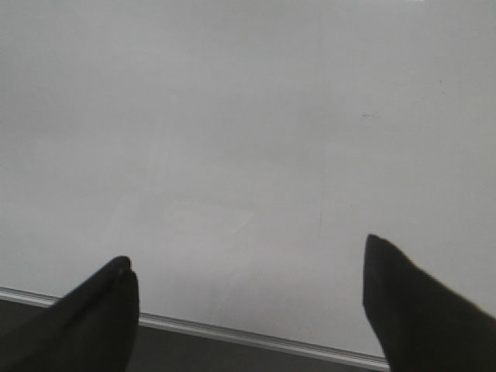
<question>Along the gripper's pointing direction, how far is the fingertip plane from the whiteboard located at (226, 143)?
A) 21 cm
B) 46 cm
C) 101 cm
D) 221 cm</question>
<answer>A) 21 cm</answer>
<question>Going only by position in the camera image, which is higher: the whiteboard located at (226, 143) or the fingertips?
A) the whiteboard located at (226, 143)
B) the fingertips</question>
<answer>A) the whiteboard located at (226, 143)</answer>
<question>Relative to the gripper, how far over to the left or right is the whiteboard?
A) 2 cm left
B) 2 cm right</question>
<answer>A) 2 cm left</answer>
